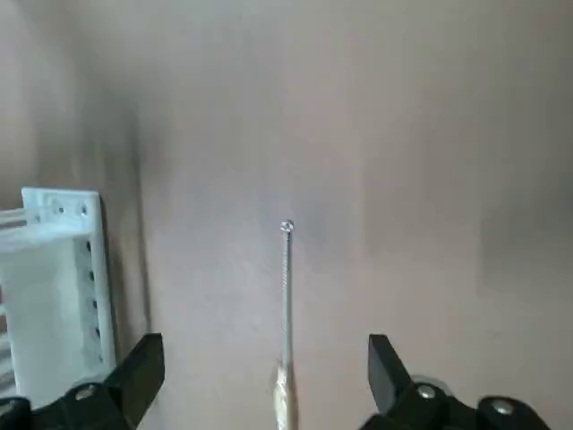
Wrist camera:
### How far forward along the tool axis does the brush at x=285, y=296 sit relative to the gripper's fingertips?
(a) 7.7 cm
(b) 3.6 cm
(a)

